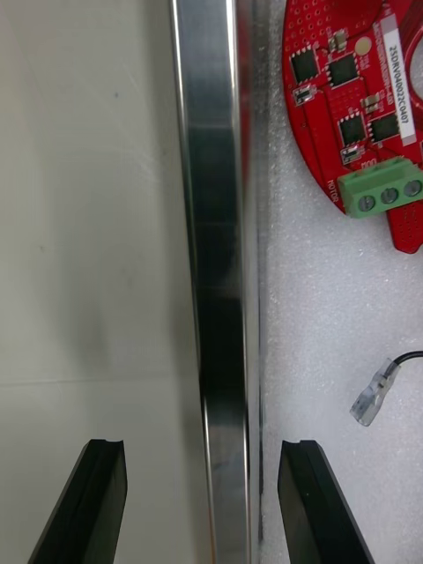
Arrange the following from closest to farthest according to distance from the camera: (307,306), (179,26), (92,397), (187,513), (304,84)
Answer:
(179,26)
(304,84)
(307,306)
(92,397)
(187,513)

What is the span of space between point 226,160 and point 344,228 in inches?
1.76

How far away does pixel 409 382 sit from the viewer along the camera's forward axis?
114 mm

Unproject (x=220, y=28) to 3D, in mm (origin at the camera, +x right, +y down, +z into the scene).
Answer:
(3, -45, 61)

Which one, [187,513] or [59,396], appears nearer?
[59,396]

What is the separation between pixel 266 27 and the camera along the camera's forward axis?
0.261ft

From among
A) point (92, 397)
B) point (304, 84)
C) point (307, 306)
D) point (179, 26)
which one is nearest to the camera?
point (179, 26)

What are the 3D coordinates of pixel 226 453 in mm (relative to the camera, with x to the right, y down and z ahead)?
(6, 46, 93)

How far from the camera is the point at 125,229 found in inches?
4.02

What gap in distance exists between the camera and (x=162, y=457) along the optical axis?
5.28 inches

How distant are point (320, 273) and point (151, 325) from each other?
55 millimetres

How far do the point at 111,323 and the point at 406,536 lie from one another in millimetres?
145

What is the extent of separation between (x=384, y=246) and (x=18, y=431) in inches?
5.58

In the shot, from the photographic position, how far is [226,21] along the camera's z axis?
6.0cm

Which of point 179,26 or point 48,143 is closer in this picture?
point 179,26

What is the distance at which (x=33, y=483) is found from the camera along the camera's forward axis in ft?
0.460

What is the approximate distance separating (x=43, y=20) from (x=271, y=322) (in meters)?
0.099

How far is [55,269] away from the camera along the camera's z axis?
10.7cm

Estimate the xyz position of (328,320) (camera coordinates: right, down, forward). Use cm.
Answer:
(3.8, 1.2, 10.6)

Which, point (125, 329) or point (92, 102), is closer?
point (92, 102)

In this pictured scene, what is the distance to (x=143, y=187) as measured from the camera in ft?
0.321

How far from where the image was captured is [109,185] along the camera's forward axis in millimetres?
98

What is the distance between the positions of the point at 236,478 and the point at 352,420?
1.92 inches
